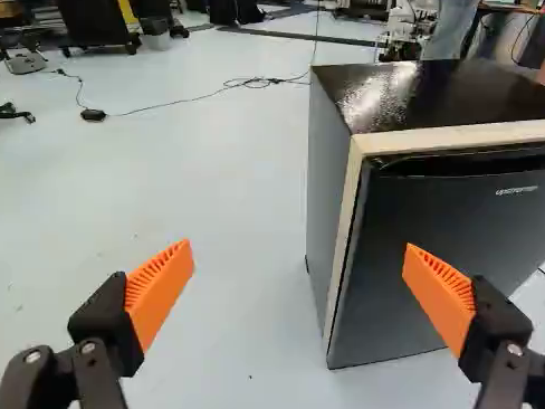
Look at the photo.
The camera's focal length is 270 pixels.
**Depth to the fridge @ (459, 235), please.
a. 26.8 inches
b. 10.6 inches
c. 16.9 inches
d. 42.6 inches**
c. 16.9 inches

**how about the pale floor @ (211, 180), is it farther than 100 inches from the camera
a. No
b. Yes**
a. No

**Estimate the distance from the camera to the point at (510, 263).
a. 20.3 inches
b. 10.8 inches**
a. 20.3 inches

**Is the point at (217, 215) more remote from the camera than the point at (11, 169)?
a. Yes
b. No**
b. No

